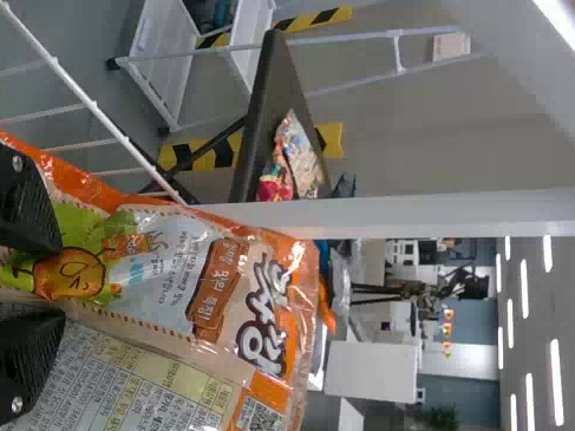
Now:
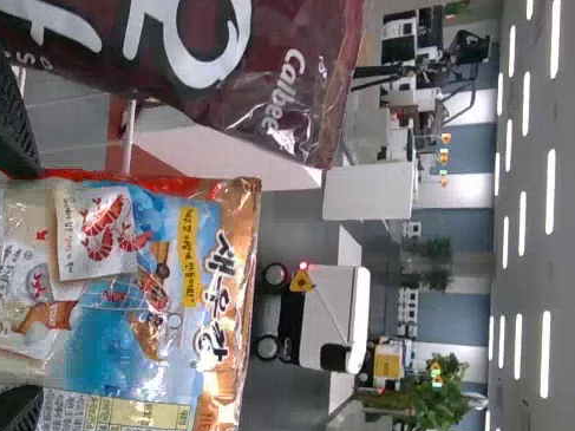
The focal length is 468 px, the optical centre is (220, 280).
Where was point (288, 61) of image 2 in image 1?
out of view
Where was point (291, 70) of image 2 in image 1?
out of view
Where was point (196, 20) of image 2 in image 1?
out of view
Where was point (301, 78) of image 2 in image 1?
out of view
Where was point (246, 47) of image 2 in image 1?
out of view
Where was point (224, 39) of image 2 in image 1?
out of view
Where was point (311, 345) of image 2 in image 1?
out of view
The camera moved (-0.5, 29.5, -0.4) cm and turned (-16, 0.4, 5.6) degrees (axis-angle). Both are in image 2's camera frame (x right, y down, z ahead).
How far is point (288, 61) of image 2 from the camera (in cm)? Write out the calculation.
Match in image 1: out of view, so can't triangulate
Depth ≈ 19.1 cm
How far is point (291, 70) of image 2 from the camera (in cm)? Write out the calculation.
Match in image 1: out of view, so can't triangulate
Depth ≈ 19.2 cm
